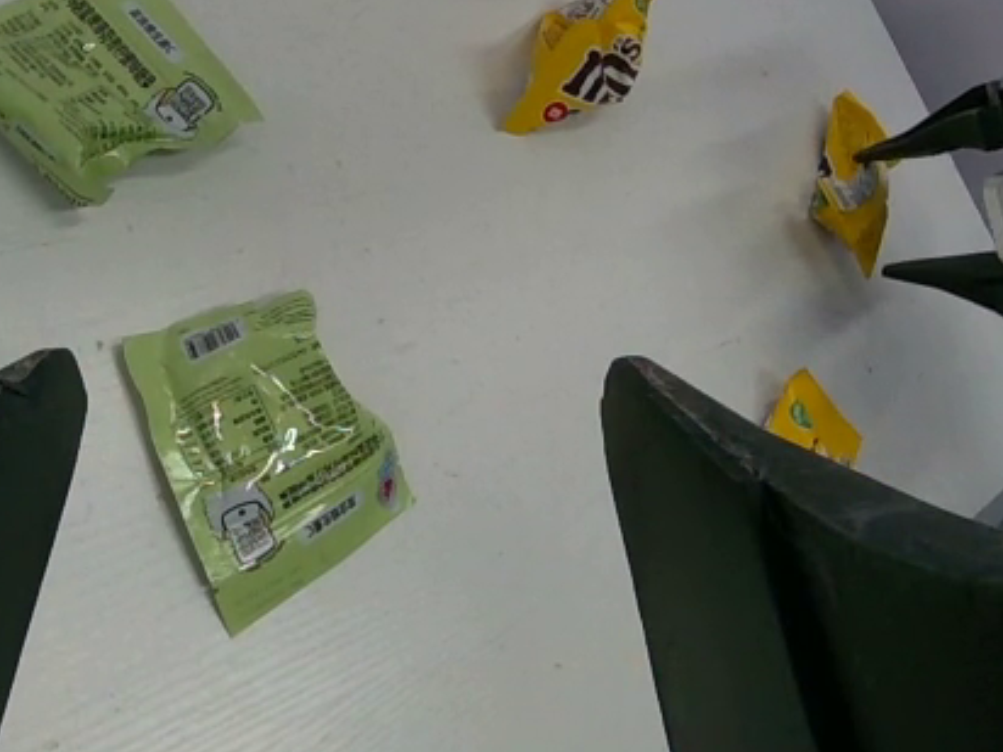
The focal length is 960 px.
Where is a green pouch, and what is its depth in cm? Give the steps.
Location: (283, 470)
Endpoints: (221, 310), (323, 571)
Span in pixels = √((323 - 221)² + (571 - 310)²) = 280 px
True span ≈ 10.0 cm
Depth = focal length × true span / span in pixels = 960 × 10.0 / 280 = 34.3 cm
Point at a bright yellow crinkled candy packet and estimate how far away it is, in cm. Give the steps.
Location: (853, 191)
Endpoints: (816, 175), (888, 190)
Span in pixels = √((888 - 816)² + (190 - 175)²) = 74 px
True span ≈ 4.4 cm
Depth = focal length × true span / span in pixels = 960 × 4.4 / 74 = 57.1 cm
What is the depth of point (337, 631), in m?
0.34
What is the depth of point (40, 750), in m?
0.28
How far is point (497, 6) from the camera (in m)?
0.50
